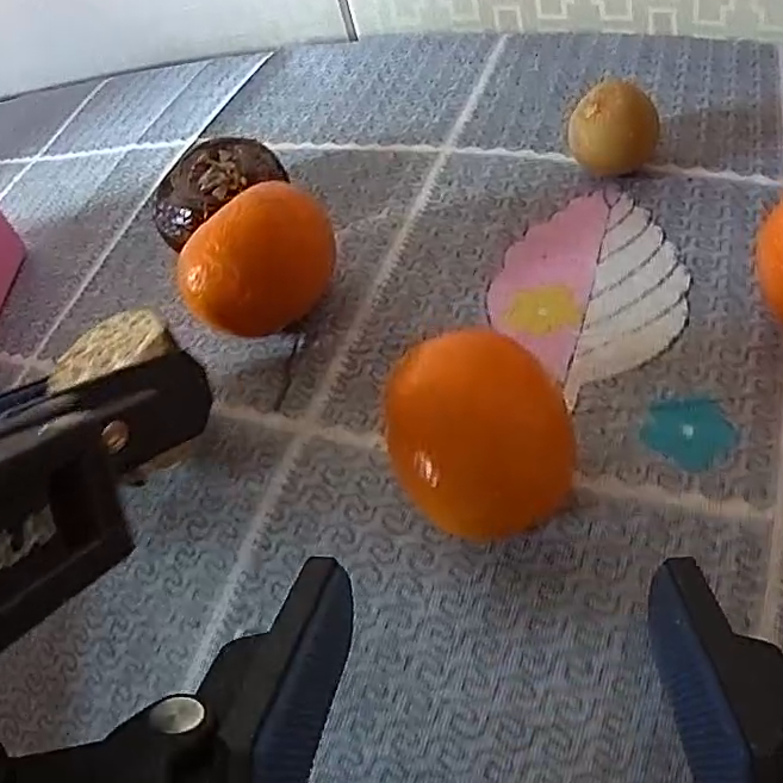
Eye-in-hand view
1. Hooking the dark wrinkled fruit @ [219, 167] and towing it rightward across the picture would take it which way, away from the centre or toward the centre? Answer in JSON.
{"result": "toward the centre"}
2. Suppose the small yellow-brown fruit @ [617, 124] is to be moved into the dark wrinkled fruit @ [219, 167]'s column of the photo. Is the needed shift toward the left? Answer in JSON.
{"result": "yes"}
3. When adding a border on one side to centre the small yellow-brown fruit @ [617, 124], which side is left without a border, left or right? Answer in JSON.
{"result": "left"}
